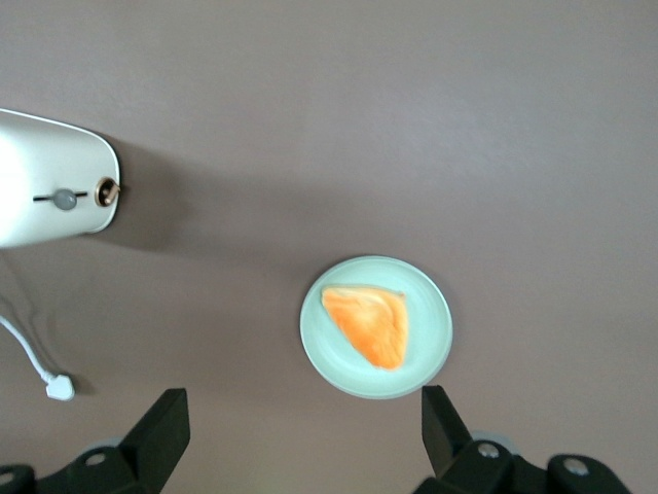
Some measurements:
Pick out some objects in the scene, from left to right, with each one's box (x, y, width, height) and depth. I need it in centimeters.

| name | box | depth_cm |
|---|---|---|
| white power plug | [0, 315, 75, 86] | 59.4 |
| light green plate | [300, 256, 152, 143] | 55.3 |
| orange bread slice | [322, 286, 86, 83] | 50.4 |

